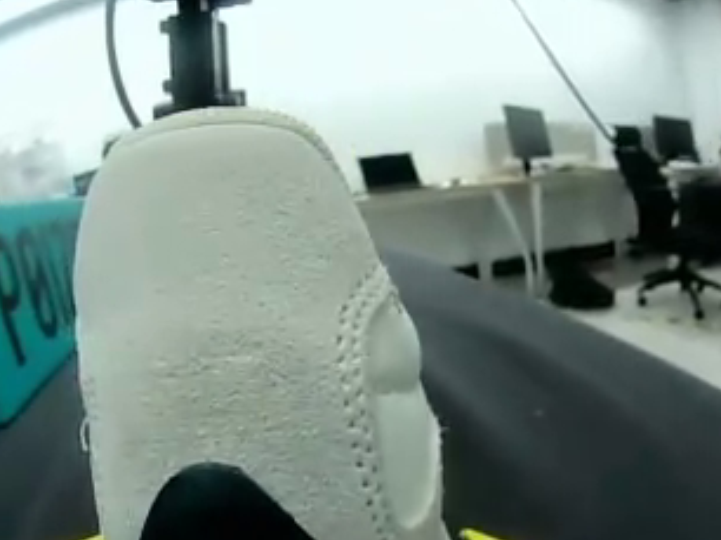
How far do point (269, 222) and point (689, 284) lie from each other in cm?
312.7

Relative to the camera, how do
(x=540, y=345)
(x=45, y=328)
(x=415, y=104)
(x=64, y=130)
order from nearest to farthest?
(x=540, y=345) < (x=45, y=328) < (x=64, y=130) < (x=415, y=104)

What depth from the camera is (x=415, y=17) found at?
3.201 m

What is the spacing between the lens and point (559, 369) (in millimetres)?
247

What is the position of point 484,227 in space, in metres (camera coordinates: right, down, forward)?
(0.893, -0.324, 3.530)

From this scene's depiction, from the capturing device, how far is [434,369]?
269 millimetres

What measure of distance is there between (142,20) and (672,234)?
140.56 inches

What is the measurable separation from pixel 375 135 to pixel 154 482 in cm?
328.2

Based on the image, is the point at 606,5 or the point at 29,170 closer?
the point at 29,170

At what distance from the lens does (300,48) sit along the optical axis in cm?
303.9

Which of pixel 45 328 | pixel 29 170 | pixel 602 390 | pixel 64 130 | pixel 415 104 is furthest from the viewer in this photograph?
pixel 415 104

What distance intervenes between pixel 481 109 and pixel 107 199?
3.608 metres

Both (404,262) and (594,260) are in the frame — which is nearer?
(404,262)

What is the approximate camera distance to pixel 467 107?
11.007 feet

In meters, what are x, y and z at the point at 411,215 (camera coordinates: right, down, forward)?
(0.347, -0.373, 3.380)

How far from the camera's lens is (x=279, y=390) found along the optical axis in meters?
0.083

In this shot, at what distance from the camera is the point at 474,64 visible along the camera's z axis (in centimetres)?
333.8

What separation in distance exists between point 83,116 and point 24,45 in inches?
30.30

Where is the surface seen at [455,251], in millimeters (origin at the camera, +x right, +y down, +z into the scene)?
(677, -146, 3504)

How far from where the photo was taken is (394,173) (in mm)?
3060

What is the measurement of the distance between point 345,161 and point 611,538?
3.162 m

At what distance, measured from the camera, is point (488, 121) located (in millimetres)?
3402

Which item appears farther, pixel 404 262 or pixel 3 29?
pixel 3 29
